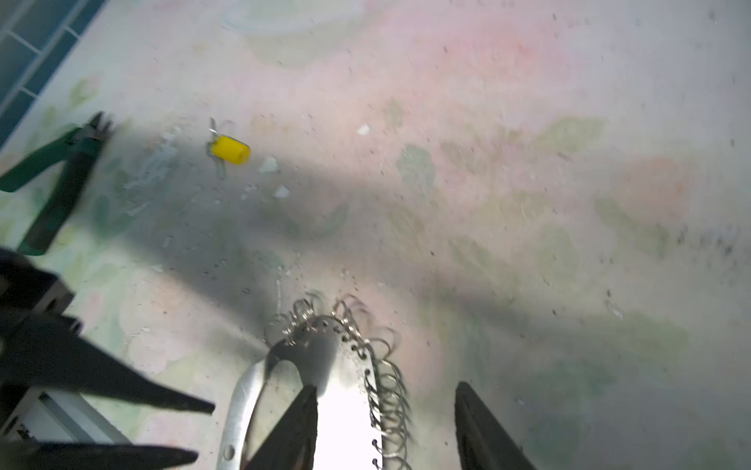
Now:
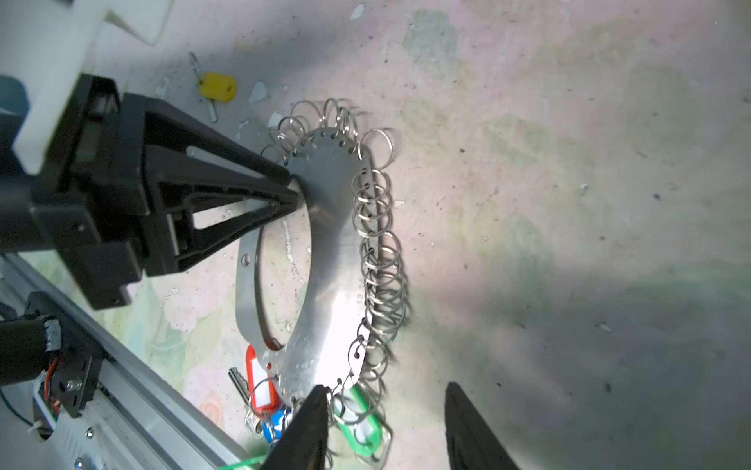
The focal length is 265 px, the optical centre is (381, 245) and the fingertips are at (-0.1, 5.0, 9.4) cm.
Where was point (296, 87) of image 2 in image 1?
[305, 171]
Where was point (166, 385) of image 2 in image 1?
[113, 430]
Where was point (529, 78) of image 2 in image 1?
[481, 214]
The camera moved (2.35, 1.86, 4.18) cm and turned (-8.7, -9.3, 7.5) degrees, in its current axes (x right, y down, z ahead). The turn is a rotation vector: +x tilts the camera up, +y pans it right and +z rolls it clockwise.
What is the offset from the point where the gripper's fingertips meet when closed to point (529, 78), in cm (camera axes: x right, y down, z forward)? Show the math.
In image 1: (481, 214)
Lens distortion: small, but non-square pixels can throw off triangulation
Estimated depth ≈ 13.8 cm
Right of the camera ≈ 7.7 cm
Down from the camera ≈ -8.2 cm
Offset = (right, down, depth) - fingertips = (7.7, -8.2, 13.8) - (-0.1, 5.0, 9.4) = (7.8, -13.2, 4.4) cm
Is that point where the fingertips would close? no
